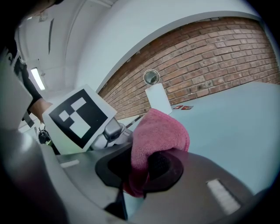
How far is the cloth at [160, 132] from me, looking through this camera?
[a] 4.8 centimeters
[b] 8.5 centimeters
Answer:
b
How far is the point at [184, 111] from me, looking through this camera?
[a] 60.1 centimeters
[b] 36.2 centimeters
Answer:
b
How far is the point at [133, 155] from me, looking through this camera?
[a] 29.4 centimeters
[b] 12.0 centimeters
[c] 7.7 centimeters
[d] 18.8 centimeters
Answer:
c
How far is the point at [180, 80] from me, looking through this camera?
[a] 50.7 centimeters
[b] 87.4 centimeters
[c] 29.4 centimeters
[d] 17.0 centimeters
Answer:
a
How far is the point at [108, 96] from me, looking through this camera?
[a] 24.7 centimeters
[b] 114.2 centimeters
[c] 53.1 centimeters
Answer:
b
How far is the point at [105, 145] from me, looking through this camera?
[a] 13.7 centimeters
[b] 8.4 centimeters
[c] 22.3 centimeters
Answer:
b
